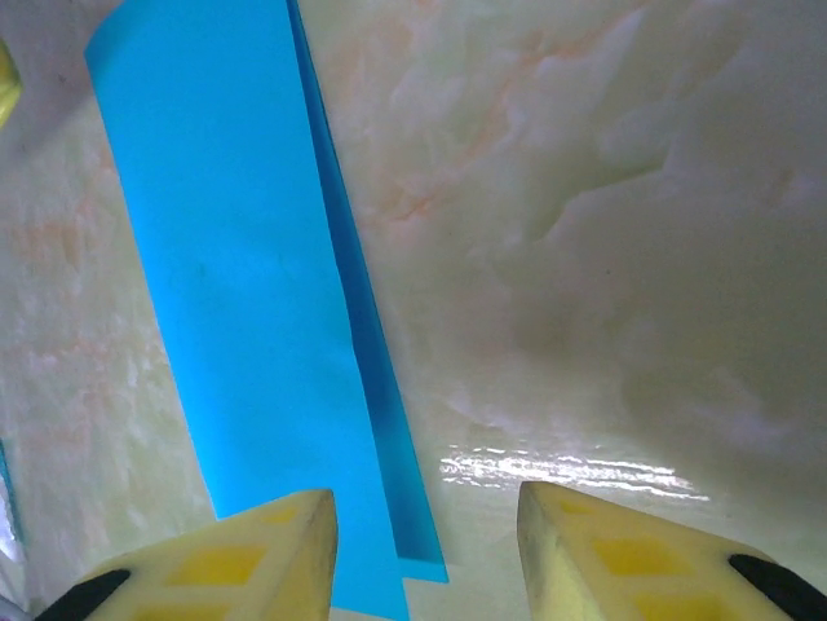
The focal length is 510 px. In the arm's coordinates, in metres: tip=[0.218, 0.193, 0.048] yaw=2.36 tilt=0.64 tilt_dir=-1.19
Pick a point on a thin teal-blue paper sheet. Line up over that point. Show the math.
Thin teal-blue paper sheet: at (208, 128)
Spot straight below the gripper: (511, 434)
Error right in the picture ≈ -0.099 m
Error up in the picture ≈ 0.082 m
Picture right, in the arm's axes = (cos(yaw), sin(yaw)) = (cos(2.36), sin(2.36)) = (-0.710, 0.704)
Picture up, in the arm's axes = (-sin(yaw), cos(yaw)) = (-0.704, -0.710)
Move = error right × picture right + error up × picture up = -0.099 × (-0.710, 0.704) + 0.082 × (-0.704, -0.710) = (0.013, -0.128) m
Goal = tip + move = (0.218, 0.193) + (0.013, -0.128) = (0.231, 0.065) m
Distance to move = √(0.013² + (-0.128)²) = 0.129 m
Lined up already (within 0.02 m)? 0.129 ≥ 0.02, so no
